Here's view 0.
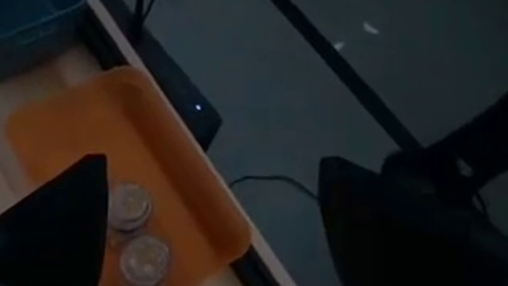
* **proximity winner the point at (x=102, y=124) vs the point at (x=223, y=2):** the point at (x=102, y=124)
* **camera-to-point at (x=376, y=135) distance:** 6 ft
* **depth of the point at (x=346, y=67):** 6 ft
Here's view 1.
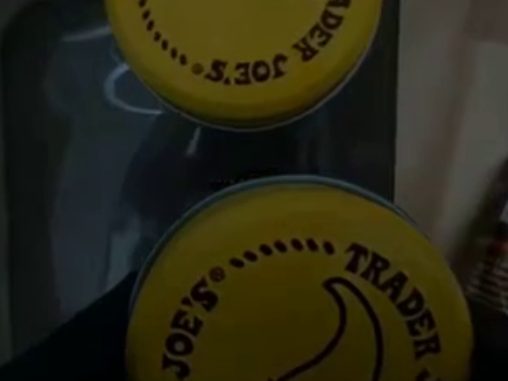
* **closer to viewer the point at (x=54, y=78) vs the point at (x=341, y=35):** the point at (x=341, y=35)
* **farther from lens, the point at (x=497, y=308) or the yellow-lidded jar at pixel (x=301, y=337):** the point at (x=497, y=308)
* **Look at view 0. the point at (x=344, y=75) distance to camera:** 6 ft
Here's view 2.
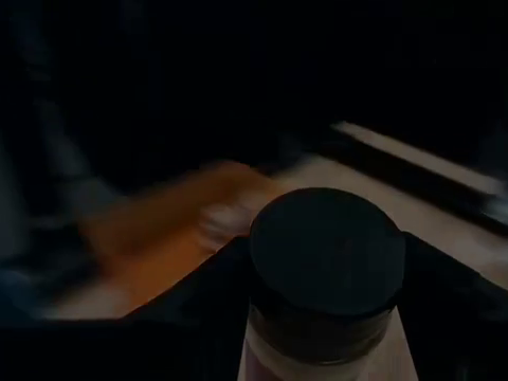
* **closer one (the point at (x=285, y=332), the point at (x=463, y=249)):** the point at (x=285, y=332)
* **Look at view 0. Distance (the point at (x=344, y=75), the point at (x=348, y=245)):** 6 ft
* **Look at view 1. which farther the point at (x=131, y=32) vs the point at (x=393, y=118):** the point at (x=393, y=118)
